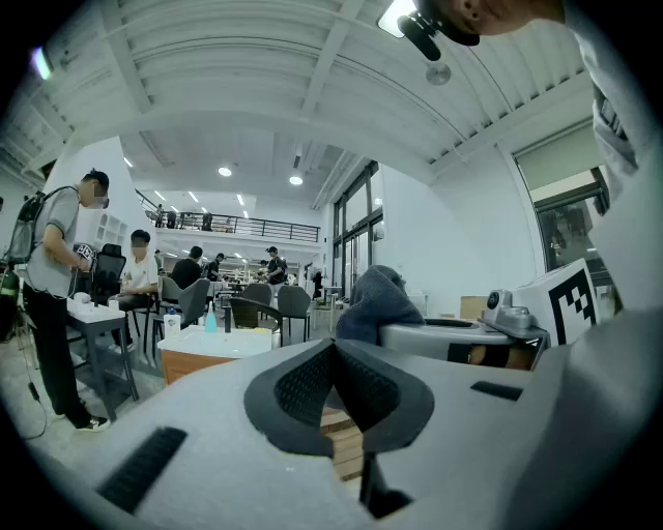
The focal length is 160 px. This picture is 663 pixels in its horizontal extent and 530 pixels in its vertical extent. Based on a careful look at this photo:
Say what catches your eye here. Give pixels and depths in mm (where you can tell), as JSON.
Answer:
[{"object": "cabinet", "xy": [184, 364]}, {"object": "cloth", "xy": [378, 301], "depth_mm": 118}]

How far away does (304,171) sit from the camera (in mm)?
5323

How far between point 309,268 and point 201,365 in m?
6.206

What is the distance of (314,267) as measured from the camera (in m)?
6.837

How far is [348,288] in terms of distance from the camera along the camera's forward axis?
499.9 centimetres

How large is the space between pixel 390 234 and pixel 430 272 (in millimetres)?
1223

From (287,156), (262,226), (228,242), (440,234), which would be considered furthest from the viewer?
(262,226)

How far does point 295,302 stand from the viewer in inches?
76.77

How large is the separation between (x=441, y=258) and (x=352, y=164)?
3.986 m

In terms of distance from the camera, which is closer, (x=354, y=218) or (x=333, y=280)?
(x=354, y=218)

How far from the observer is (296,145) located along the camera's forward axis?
13.209ft

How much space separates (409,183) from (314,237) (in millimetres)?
5280

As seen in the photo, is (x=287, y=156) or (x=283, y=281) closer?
(x=283, y=281)

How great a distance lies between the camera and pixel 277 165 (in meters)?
4.871

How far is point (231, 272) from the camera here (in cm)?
556.5

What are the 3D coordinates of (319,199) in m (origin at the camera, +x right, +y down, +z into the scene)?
(-0.515, -2.771, 6.542)

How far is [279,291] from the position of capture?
1.944 metres

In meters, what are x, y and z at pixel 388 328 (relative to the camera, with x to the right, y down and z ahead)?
(0.046, 0.053, 0.114)
